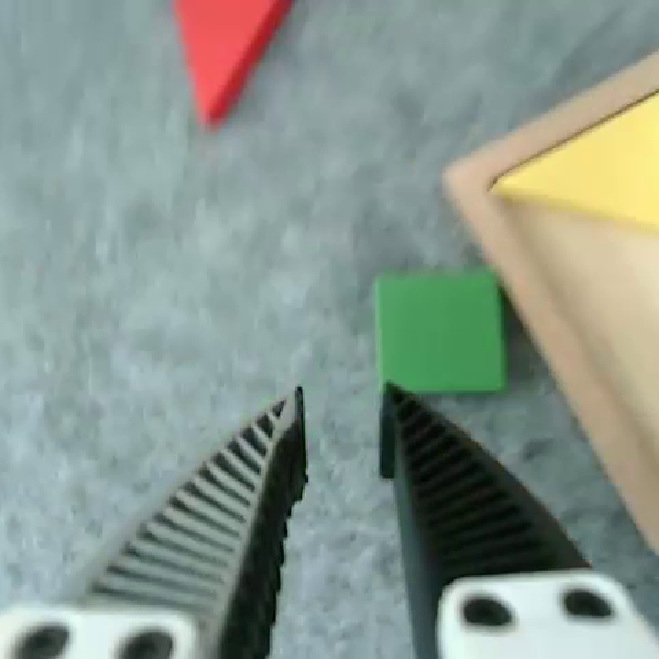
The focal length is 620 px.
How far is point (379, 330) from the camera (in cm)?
17.2
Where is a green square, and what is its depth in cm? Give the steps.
Pixel: (440, 331)
Endpoints: (377, 336), (504, 328)
Size in the image = √((504 − 377)² + (336 − 328)²) = 127 px
Actual size ≈ 3.5 cm
Distance from the camera = focal length × actual size ÷ size in the image = 620 × 3.5 ÷ 127 = 17.1 cm
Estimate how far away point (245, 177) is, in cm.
19.3
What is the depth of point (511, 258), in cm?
17.0
